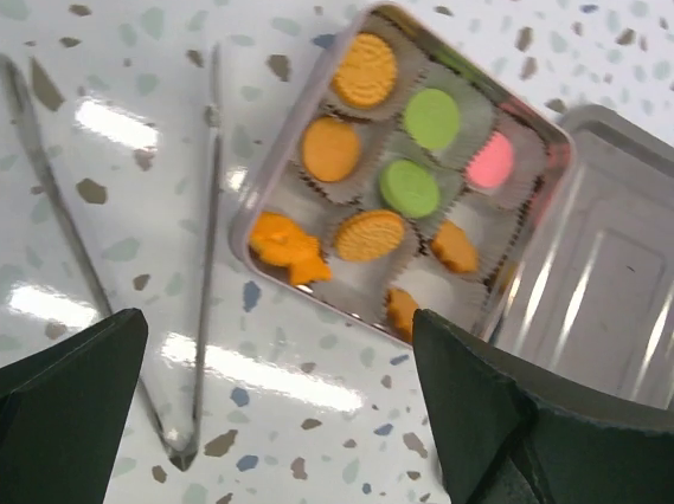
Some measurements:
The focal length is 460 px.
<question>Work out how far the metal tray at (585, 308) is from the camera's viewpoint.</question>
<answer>Approx. 40.8 centimeters.</answer>
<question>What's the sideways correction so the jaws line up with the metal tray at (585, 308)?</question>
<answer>Right by 26.2 centimeters.</answer>
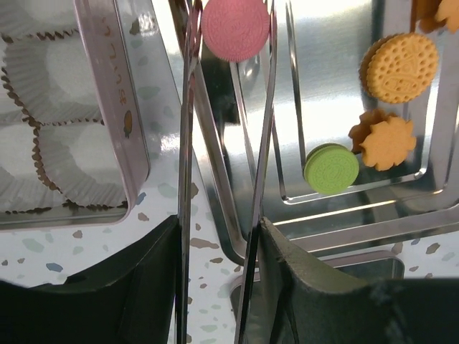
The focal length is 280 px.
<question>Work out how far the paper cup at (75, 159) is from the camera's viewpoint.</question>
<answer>Approx. 22.2 centimeters.</answer>
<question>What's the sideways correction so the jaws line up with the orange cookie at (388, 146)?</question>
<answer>Right by 13.1 centimeters.</answer>
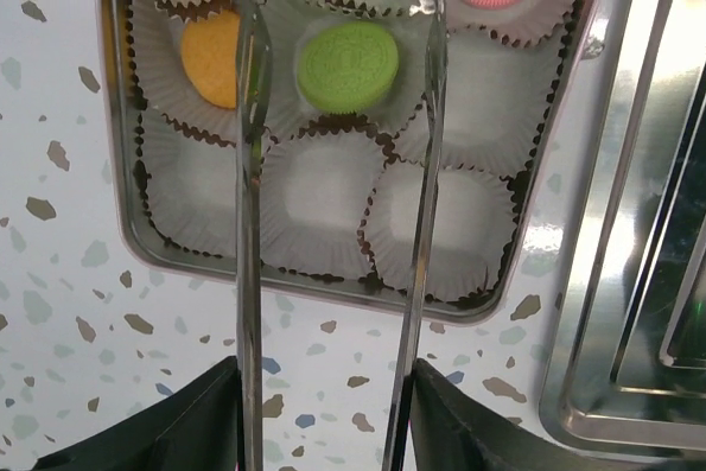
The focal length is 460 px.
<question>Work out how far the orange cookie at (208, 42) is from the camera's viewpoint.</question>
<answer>Approx. 21.2 centimeters.</answer>
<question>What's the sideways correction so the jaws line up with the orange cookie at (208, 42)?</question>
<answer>Left by 5.7 centimeters.</answer>
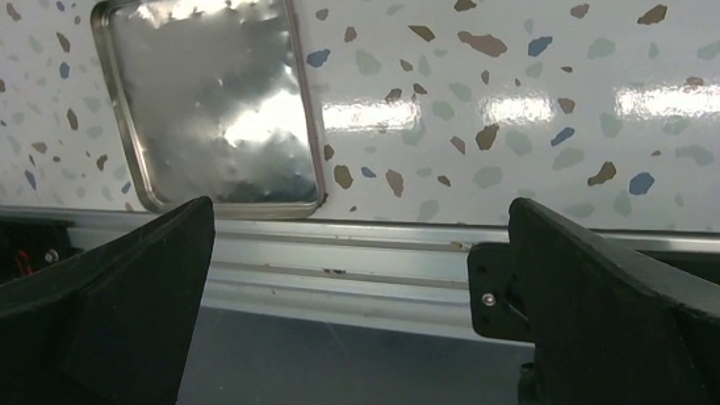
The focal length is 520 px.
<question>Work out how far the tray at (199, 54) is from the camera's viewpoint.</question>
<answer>Approx. 40.2 centimeters.</answer>
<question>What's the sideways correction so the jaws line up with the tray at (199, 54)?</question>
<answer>Left by 12.8 centimeters.</answer>
